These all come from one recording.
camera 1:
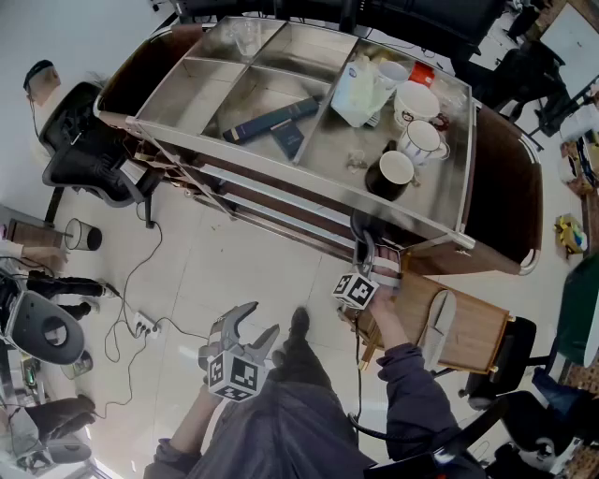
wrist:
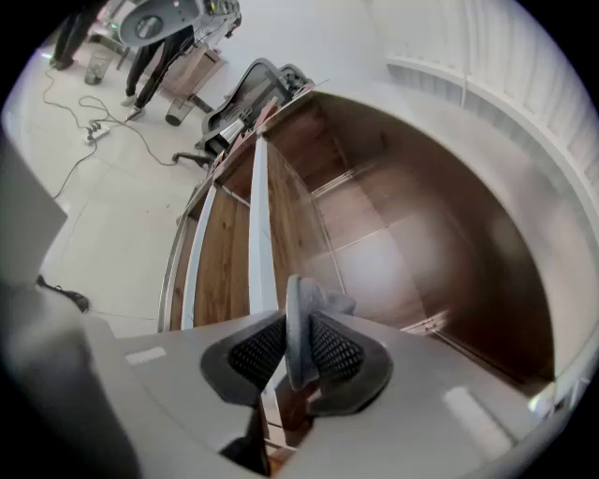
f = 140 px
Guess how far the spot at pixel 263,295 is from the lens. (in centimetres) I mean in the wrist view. 15.8 centimeters.
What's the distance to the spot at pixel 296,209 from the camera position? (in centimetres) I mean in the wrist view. 40.5 centimeters.
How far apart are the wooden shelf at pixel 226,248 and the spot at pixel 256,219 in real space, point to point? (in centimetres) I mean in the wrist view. 36.0 centimeters.
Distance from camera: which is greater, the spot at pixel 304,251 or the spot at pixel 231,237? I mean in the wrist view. The spot at pixel 231,237.
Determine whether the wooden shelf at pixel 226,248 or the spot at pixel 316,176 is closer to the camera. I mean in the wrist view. The wooden shelf at pixel 226,248.
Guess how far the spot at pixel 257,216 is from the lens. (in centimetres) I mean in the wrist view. 22.0 centimeters.
